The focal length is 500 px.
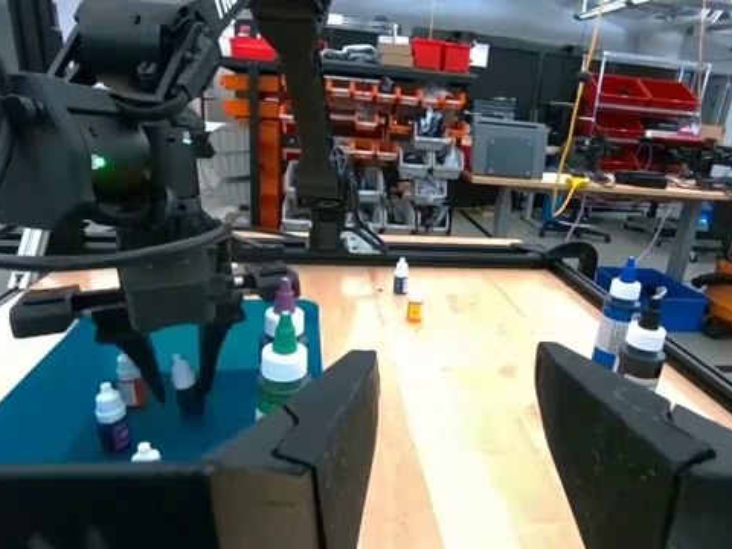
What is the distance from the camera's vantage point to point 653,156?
3282 millimetres

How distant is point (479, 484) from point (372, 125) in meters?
2.093

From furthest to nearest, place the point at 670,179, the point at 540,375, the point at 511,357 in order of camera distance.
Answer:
the point at 670,179 → the point at 511,357 → the point at 540,375

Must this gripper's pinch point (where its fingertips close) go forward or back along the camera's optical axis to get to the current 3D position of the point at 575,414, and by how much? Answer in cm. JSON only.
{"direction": "back", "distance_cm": 2.5}

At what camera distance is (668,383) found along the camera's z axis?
464 millimetres

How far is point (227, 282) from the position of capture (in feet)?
1.059

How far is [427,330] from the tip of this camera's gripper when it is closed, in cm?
46.2

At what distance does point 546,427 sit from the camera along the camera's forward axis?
0.095 metres

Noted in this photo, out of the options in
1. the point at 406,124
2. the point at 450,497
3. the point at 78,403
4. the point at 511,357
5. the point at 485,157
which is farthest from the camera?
the point at 406,124

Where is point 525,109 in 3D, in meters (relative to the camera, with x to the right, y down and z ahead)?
(1.333, -1.381, 4.018)

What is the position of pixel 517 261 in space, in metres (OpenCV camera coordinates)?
(0.251, -0.021, 0.796)

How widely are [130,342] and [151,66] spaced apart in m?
0.179

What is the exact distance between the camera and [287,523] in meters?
0.051

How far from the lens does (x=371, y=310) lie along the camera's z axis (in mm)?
616

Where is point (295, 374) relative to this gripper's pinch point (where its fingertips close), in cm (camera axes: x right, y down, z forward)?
(-6.2, 4.0, 19.1)

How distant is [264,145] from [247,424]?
2.427m

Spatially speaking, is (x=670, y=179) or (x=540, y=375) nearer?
(x=540, y=375)

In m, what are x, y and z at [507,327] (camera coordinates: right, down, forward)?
(0.170, 0.063, 0.581)

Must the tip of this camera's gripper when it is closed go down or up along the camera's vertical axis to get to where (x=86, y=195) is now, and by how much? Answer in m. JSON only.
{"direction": "up", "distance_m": 0.058}

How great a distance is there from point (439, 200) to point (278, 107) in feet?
3.154

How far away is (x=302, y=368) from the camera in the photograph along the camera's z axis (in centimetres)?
30.2

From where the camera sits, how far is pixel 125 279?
0.288 meters

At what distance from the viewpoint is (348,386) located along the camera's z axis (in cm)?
8.1

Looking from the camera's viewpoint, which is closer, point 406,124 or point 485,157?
point 485,157

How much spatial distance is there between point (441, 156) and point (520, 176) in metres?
0.390

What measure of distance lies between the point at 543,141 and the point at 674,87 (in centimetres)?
201.5
